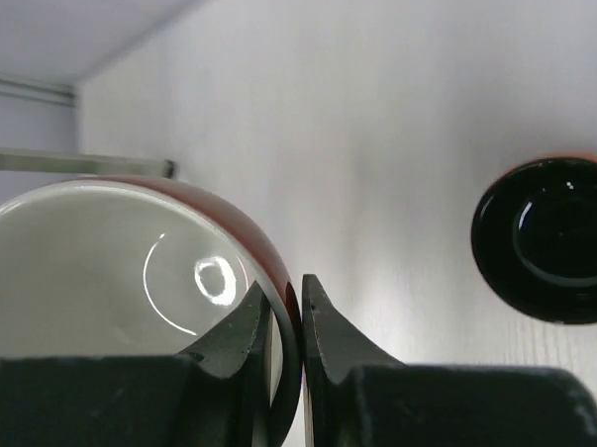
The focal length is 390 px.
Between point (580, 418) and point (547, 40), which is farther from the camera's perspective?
point (547, 40)

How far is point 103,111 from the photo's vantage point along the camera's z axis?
63.3 cm

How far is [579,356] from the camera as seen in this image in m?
0.212

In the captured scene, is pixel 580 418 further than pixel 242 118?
No

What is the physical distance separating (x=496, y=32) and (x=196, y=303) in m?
0.237

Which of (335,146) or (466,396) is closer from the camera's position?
(466,396)

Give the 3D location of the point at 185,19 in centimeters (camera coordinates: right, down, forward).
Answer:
(-13.6, -24.7, 46.8)

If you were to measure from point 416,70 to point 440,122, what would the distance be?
0.043m

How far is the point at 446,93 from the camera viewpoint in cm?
26.0

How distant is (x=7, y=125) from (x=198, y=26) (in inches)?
16.72

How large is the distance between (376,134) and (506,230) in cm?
12.7

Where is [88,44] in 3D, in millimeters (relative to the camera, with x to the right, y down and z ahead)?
(-295, -251, 544)

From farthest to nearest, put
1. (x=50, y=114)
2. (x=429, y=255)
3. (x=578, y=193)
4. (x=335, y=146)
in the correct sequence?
(x=50, y=114) → (x=335, y=146) → (x=429, y=255) → (x=578, y=193)

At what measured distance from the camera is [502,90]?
23.7 centimetres

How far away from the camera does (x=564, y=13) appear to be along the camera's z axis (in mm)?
216

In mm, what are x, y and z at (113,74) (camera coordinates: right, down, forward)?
(-289, -233, 605)

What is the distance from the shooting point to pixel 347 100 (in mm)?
314

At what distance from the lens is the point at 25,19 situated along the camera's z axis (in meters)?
0.474

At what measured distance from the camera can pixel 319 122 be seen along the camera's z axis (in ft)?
1.096

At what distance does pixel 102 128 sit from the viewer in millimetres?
635

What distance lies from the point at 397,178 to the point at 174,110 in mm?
324

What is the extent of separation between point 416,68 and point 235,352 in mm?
257

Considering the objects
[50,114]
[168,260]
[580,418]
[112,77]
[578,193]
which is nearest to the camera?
[580,418]
